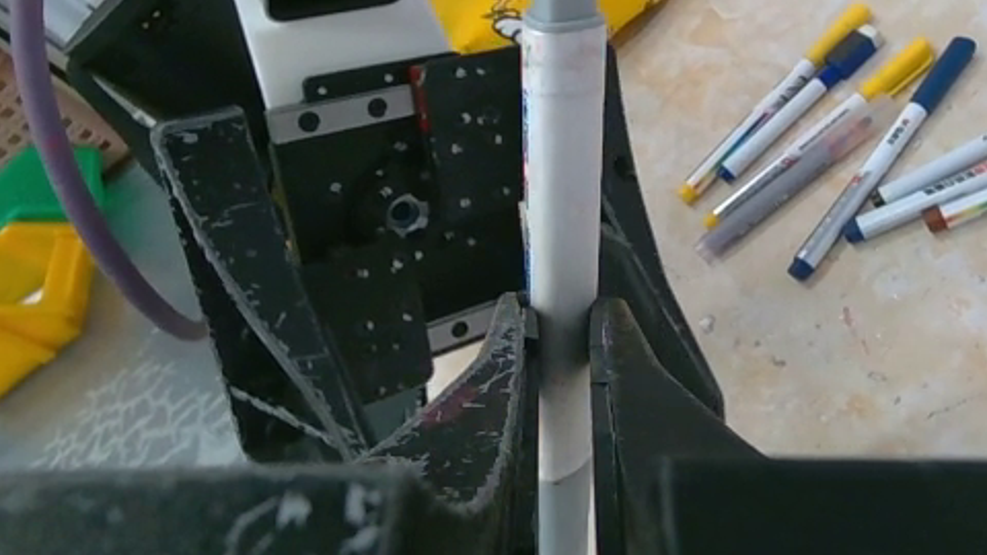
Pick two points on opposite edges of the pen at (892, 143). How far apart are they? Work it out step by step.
True span ≈ 14.2 cm
Opposite edges: (794, 278), (969, 39)
Span in the image = √((969 − 794)² + (278 − 39)²) = 296 px
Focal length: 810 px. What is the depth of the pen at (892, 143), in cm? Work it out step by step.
Distance from the camera = focal length × true span ÷ span in the image = 810 × 14.2 ÷ 296 = 38.9 cm
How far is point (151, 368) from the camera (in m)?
0.628
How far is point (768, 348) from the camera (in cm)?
35.9
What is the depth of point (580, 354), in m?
0.111
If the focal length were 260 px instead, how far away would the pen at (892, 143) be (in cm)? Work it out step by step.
Distance from the camera = focal length × true span ÷ span in the image = 260 × 14.2 ÷ 296 = 12.5 cm
